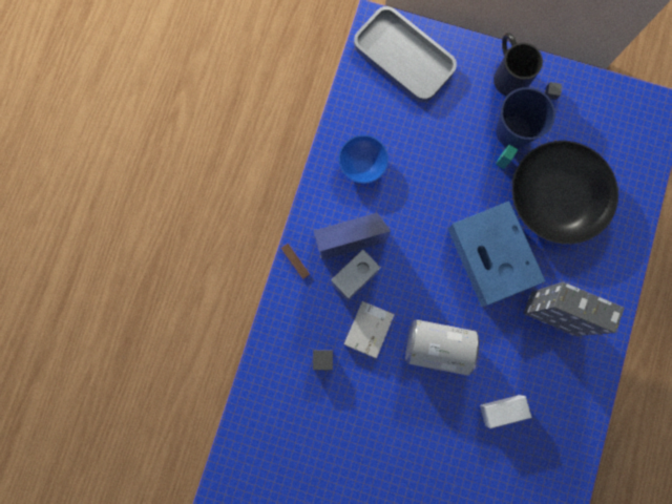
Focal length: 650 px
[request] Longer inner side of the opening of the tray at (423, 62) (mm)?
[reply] 172 millimeters.
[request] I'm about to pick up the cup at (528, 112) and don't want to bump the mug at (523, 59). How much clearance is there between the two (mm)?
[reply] 22 millimeters.
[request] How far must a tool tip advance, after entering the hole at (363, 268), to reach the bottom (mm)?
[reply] 26 millimeters.
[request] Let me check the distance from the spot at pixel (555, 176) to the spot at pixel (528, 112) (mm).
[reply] 125 millimeters.
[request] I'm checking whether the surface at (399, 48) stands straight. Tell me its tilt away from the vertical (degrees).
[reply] 90°.
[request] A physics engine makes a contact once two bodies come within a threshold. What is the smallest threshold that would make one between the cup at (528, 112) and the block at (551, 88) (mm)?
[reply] 52 millimeters.
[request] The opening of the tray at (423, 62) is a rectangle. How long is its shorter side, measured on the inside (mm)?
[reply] 91 millimeters.
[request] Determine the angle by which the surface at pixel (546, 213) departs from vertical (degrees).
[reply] 88°.
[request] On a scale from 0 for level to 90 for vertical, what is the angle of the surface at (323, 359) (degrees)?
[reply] 0°.
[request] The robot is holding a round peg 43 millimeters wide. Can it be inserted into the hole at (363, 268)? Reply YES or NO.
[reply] NO.
